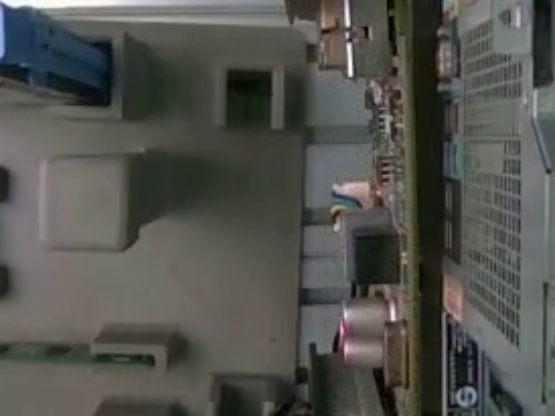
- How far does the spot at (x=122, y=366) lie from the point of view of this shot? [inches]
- 14.6 inches
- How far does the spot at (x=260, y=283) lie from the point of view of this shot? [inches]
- 15.4 inches
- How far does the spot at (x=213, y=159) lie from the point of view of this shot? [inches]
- 15.2 inches
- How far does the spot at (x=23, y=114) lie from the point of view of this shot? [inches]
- 15.2 inches
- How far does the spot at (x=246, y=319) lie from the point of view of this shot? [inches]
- 15.5 inches
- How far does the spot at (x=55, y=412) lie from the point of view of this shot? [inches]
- 15.5 inches
